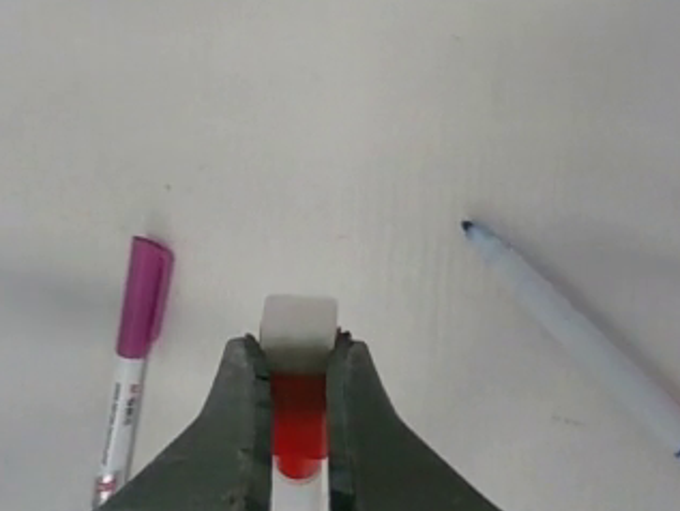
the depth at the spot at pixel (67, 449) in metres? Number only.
0.349

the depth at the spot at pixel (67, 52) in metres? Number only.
0.345

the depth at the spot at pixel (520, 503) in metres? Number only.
0.258

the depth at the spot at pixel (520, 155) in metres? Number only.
0.256

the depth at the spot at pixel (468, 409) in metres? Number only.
0.265

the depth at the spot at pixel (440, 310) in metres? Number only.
0.269

